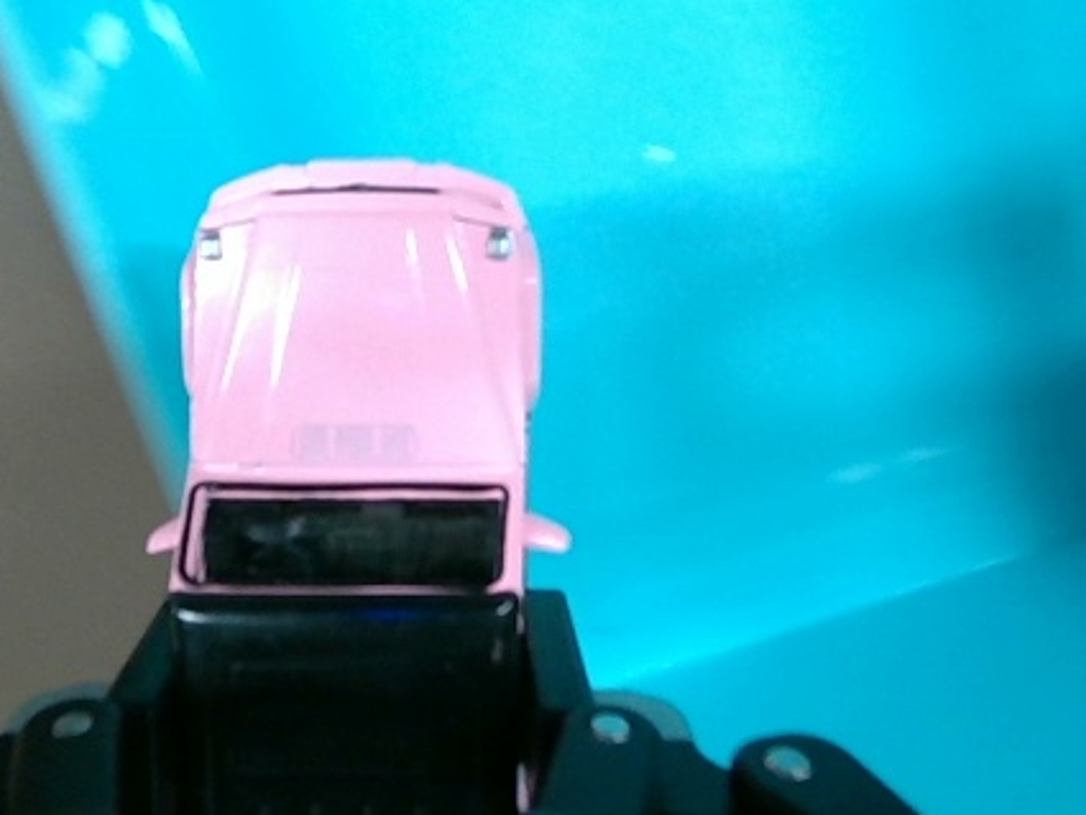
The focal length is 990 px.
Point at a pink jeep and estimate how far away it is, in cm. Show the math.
Pixel: (361, 292)
Opposite edges: (357, 162), (357, 591)
Apparent size = 591 - 162 = 429 px
Real size ≈ 6.3 cm
Distance from the camera = focal length · real size / apparent size = 990 · 6.3 / 429 = 14.5 cm
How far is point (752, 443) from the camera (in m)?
0.293
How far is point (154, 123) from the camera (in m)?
0.247
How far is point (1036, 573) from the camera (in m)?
0.293
